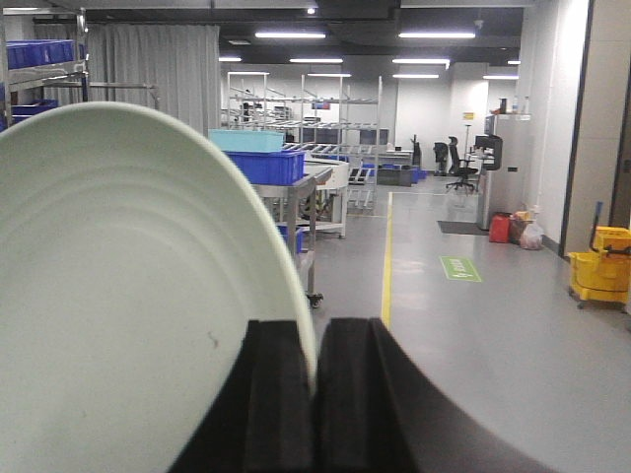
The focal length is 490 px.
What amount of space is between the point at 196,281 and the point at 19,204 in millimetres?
76

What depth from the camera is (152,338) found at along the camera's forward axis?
16.6 cm

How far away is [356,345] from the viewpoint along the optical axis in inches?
4.06

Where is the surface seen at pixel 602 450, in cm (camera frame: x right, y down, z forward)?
(96.7, 77.8, 166.7)

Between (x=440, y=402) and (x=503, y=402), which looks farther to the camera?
(x=503, y=402)

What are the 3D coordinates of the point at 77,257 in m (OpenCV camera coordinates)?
(-0.086, 0.014, 0.180)

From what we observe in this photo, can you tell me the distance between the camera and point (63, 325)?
7.00 inches

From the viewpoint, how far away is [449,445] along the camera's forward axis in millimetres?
72

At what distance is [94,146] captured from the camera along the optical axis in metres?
0.174

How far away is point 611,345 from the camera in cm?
243.8

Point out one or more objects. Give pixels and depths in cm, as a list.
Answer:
- green plate (127,297): 17.1 cm

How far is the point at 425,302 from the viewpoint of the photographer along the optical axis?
294.7 centimetres

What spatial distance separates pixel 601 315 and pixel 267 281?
313.7cm

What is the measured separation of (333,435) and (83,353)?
125 millimetres

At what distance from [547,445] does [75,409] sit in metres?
1.880

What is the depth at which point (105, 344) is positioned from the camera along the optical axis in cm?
17.2

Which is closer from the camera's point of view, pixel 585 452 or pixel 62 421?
pixel 62 421

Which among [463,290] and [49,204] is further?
[463,290]
